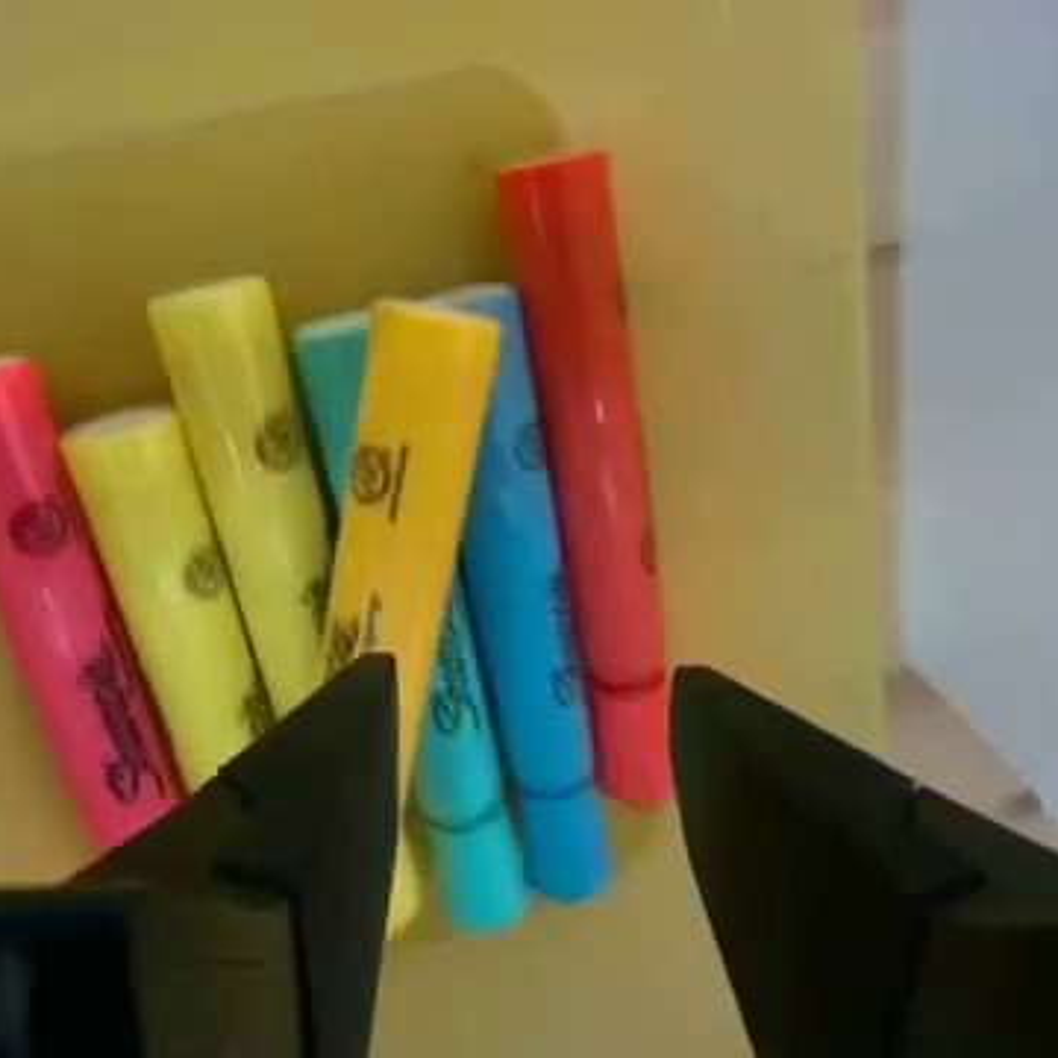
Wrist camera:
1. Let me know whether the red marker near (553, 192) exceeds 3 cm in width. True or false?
False.
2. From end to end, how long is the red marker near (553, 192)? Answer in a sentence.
Based on the photo, the length of the red marker near (553, 192) is estimated at 11.6 cm.
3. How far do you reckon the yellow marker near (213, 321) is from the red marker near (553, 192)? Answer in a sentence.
From the yellow marker near (213, 321) to the red marker near (553, 192) it is 5.5 cm.
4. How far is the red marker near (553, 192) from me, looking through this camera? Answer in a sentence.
From where the picture was taken, the red marker near (553, 192) is about 14.4 cm away.
